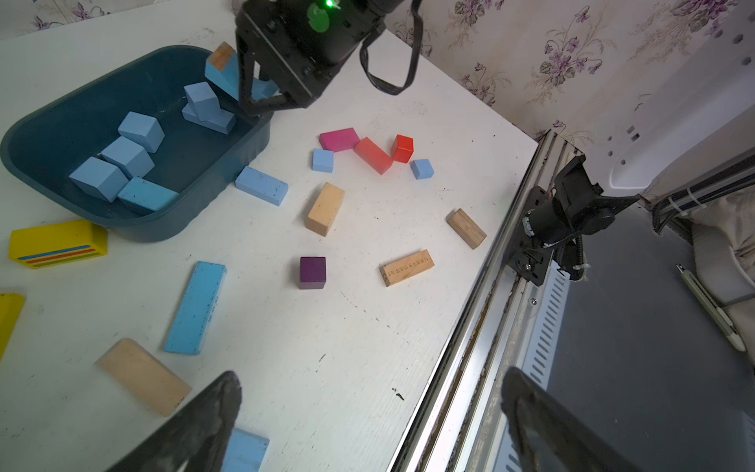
Give the lateral move that would center the gripper on the small cube at pixel (140, 128).
Answer:
left 28.2 cm
In the robot's wrist image, does the tool tip move up or down to aim at the small cube at pixel (140, 128)?
Answer:
up
Going 8 cm along the direction the fingers point: short of the blue block at pixel (200, 297) still? (Y/N)
Answer:
Y
What's the sideways correction so the jaws line up with the blue block at pixel (200, 297)?
Answer:
left 18.1 cm
Left or right: which way must the jaws travel to line up with the plain wood block at pixel (142, 374)?
Answer:
left
